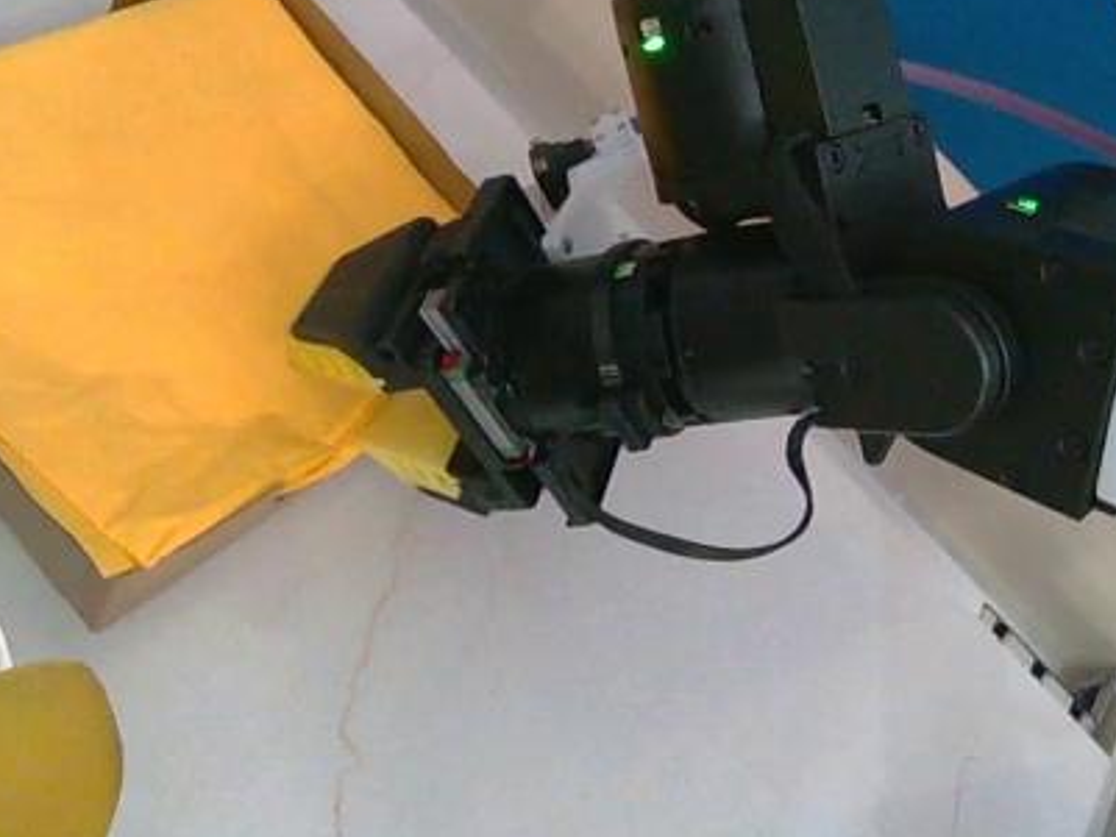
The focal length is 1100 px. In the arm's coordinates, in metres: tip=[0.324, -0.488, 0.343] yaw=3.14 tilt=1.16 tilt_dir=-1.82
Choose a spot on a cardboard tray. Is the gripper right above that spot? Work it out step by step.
Cardboard tray: pixel (15, 521)
Going straight down, the gripper lands: below the picture
Error right in the picture ~ -0.072 m
Error up in the picture ~ 0.130 m
Picture right, in the arm's axes = (cos(yaw), sin(yaw)) = (cos(3.14), sin(3.14)) = (-1.000, 0.002)
Picture up, in the arm's axes = (-sin(yaw), cos(yaw)) = (-0.002, -1.000)
Move = error right * picture right + error up * picture up = -0.072 * (-1.000, 0.002) + 0.130 * (-0.002, -1.000) = (0.072, -0.130) m
Goal = tip + move = (0.324, -0.488) + (0.072, -0.130) = (0.396, -0.618) m
Distance to move = sqrt(0.072**2 + (-0.130)**2) = 0.149 m
Lined up (within 0.02 m)? 0.149 >= 0.02, so no
